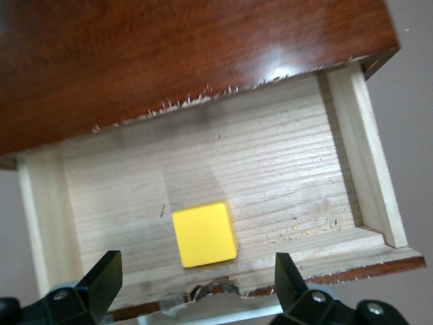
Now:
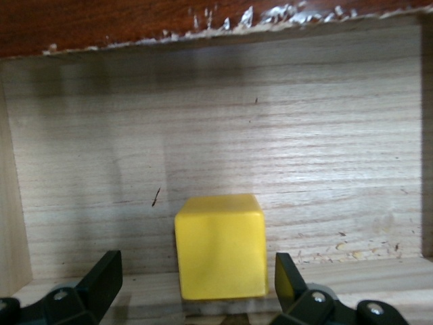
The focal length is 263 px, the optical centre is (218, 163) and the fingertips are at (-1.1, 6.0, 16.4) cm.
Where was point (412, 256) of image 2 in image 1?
[348, 227]
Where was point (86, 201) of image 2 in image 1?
[116, 220]
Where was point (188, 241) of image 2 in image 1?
[182, 229]
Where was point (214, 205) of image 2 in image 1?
[198, 206]
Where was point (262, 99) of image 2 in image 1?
[223, 135]
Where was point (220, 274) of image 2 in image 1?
[204, 248]
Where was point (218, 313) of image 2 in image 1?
[209, 278]
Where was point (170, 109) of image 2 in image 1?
[165, 150]
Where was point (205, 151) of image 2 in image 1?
[191, 174]
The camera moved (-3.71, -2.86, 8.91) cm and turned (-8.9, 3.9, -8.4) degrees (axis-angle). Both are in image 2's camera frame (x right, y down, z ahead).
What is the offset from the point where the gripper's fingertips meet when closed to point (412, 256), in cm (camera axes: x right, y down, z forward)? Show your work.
Match in image 1: (348, 227)
Lens distortion: small
With the camera's turn undone = (348, 227) rotated by (8.9, -3.9, 8.4) degrees = (316, 200)
Parallax in x = 316 - 412 = -96 px
Pixels from centre = 316 - 218 = 98 px
Depth = (focal length · move right - pixels from centre · move ahead) / parallax = (263 · (-3.71) - 98 · 8.91) / (-96) = (-975.73 - 873.18) / (-96) = -1848.91 / (-96) = 19.3 cm
Right of the camera ≈ 14.5 cm
Down from the camera ≈ 6.9 cm
Offset = (right, down, depth) - fingertips = (14.5, 6.9, 19.3) - (-1.1, 6.0, 16.4) = (15.6, 0.9, 2.9) cm
Would the fingertips close on that exact spot? no
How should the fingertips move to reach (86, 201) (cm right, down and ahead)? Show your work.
Match in image 1: (116, 220)
Lens distortion: small
With the camera's turn undone = (116, 220) rotated by (8.9, -3.9, 8.4) degrees = (92, 163)
Parallax in y = 163 - 201 = -38 px
Pixels from centre = 163 - 163 = 0 px
Depth = (focal length · move down - pixels from centre · move ahead) / parallax = (263 · (-2.86) - 0 · 8.91) / (-38) = (-752.18 - 0) / (-38) = -752.18 / (-38) = 19.8 cm
Right of the camera = (x - centre x) · depth / focal length = (86 - 218) · 19.8 / 263 = -9.9 cm
Down from the camera = (y - centre y) · depth / focal length = (201 - 163) · 19.8 / 263 = 2.9 cm
Offset = (right, down, depth) - fingertips = (-9.9, 2.9, 19.8) - (-1.1, 6.0, 16.4) = (-8.8, -3.1, 3.4) cm
Would the fingertips close on that exact spot? no
